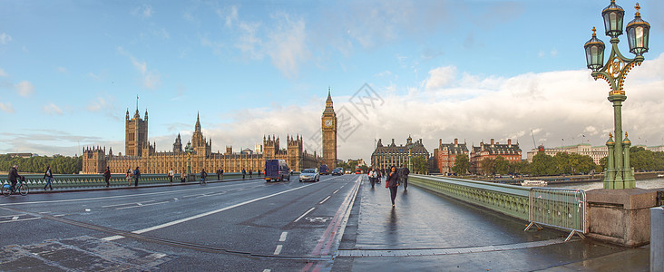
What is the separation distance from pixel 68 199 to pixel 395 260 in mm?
18568

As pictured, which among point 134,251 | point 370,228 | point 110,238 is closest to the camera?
point 134,251

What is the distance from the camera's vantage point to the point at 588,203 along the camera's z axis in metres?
8.34

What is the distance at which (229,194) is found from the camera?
2405 cm

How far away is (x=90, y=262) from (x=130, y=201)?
1293cm

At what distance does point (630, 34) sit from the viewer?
9.03 m

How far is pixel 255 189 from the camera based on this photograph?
30.7m

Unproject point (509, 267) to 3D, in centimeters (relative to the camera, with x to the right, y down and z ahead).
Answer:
(298, 220, 629)

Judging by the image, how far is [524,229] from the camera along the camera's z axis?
9.84m

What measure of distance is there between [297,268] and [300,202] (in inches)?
476

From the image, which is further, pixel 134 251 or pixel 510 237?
pixel 510 237

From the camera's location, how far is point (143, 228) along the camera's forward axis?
9898 millimetres

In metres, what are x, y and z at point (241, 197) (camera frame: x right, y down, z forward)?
(-5.21, 3.54, 21.61)

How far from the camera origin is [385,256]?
716cm

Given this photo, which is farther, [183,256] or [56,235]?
[56,235]

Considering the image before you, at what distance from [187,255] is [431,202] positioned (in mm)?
13777

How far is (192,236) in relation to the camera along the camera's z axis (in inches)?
356

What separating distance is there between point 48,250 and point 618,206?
11347 mm

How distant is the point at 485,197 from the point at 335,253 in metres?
9.93

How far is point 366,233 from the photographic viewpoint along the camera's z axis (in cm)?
967

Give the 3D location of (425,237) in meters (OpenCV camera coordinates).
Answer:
(2.29, 2.47, 9.13)

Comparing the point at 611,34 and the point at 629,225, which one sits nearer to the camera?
the point at 629,225

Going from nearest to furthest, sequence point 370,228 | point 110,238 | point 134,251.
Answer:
point 134,251 < point 110,238 < point 370,228
